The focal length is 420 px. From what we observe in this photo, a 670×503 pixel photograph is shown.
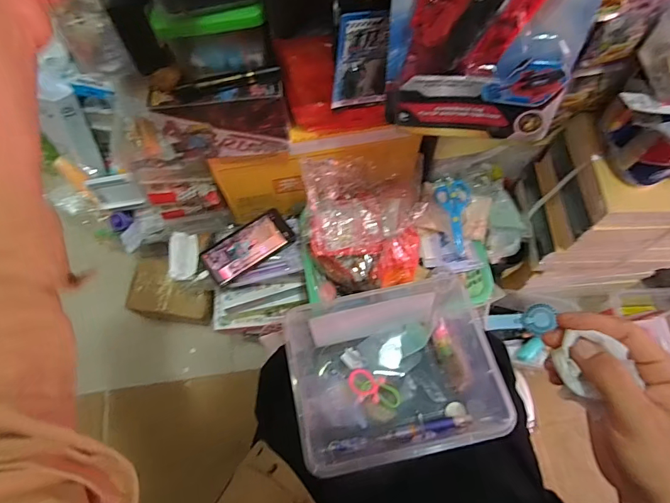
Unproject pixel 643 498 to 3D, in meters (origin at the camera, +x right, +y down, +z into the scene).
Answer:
(0.200, 0.160, 0.270)

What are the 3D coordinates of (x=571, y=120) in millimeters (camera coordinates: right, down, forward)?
(366, -203, 647)

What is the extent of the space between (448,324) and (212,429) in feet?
2.072

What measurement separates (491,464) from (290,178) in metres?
0.496

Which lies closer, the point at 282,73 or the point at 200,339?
the point at 282,73

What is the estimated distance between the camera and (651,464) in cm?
25.4

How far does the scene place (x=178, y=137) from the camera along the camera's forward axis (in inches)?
21.68

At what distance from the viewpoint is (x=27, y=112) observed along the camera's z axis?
234 mm

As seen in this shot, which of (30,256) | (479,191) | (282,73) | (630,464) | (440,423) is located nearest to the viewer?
(30,256)

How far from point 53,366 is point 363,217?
0.487m

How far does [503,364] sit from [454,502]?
16.8 centimetres

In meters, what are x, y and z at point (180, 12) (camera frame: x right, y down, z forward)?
(-0.162, -0.250, 0.436)

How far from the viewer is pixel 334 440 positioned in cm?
42.4

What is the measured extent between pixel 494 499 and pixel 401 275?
0.320 meters

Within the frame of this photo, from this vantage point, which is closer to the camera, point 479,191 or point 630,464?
point 630,464

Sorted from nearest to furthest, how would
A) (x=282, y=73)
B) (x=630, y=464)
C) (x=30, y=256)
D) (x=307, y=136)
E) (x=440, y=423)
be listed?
(x=30, y=256) → (x=630, y=464) → (x=440, y=423) → (x=282, y=73) → (x=307, y=136)

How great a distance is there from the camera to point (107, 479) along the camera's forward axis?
23.9 cm

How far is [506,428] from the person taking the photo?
35.8 cm

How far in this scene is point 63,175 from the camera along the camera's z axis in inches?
38.27

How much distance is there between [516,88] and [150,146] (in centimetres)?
46.0

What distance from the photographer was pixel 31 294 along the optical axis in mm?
225

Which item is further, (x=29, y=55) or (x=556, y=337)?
(x=556, y=337)

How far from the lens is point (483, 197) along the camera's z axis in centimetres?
72.5
